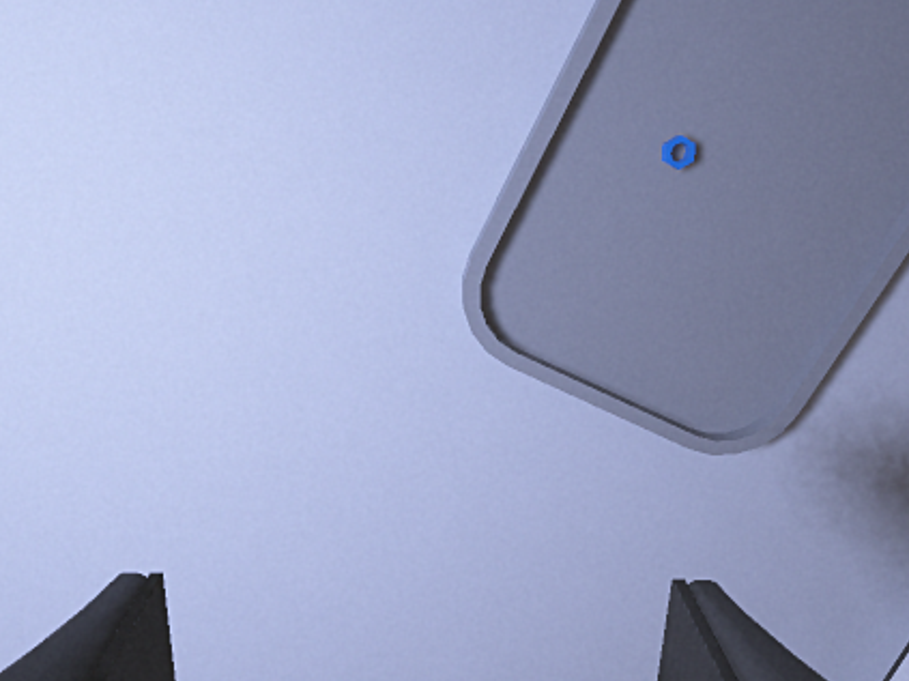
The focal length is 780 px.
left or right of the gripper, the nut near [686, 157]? Right, I think.
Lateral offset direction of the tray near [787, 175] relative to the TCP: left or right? Pretty sure it's right.
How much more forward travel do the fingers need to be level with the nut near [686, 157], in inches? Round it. 7 in forward.
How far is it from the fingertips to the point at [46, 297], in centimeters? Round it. 24 cm from the fingertips.
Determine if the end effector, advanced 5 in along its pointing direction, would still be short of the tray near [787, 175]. yes
